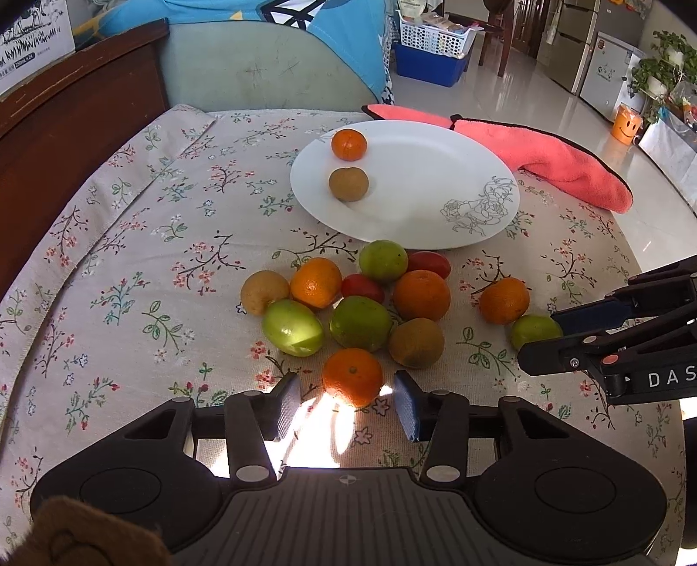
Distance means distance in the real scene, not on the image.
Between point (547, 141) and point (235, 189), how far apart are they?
1.095 ft

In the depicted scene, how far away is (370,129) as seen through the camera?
0.321m

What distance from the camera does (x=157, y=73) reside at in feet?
1.057

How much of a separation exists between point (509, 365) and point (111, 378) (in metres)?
0.252

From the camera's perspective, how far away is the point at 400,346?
0.549 ft

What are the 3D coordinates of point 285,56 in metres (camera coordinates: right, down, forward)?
(-0.085, -0.322, 0.334)

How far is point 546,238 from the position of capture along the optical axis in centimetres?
25.3

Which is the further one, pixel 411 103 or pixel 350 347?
pixel 411 103

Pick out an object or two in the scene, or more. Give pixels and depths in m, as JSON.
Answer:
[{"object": "floral tablecloth", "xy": [131, 244], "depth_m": 0.234}, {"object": "line-drawn flower", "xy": [496, 200], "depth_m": 0.249}, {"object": "brown round fruit", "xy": [349, 184], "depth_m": 0.243}, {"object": "small orange mandarin", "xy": [353, 377], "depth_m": 0.152}]

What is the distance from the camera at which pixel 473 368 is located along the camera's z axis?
0.588 ft

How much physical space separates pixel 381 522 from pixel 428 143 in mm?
347

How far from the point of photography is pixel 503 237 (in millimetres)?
249

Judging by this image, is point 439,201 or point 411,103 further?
point 411,103

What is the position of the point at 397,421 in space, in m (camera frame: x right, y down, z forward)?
(0.025, 0.063, 0.162)

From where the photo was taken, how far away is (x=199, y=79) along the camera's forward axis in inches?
13.87

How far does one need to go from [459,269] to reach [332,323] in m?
0.104

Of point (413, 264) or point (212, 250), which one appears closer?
point (413, 264)

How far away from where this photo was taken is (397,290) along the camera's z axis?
18.5 cm
